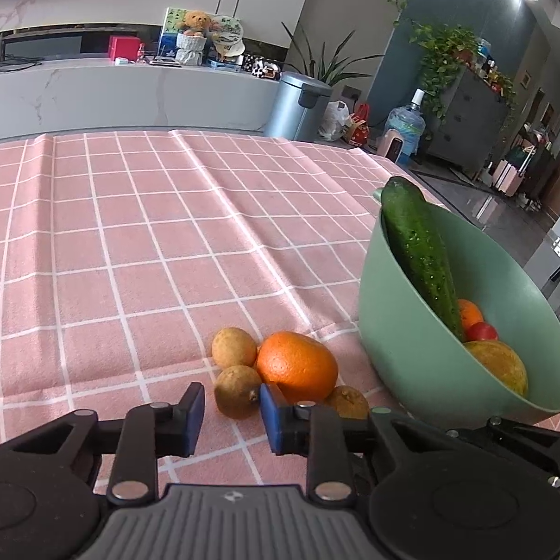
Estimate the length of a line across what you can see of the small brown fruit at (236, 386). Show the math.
Real span ≈ 2.6 cm
Endpoints: (231, 417), (241, 365)
Apparent span = sqrt((241 - 231)^2 + (417 - 365)^2) = 53 px
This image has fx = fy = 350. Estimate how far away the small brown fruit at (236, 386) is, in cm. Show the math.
Depth = focal length * real span / apparent span = 350 * 2.6 / 53 = 17.2 cm
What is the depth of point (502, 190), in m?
2.82
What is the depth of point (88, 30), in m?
1.12
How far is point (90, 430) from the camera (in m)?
0.09
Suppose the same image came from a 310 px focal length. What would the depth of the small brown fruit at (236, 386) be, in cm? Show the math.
Depth = focal length * real span / apparent span = 310 * 2.6 / 53 = 15.2 cm
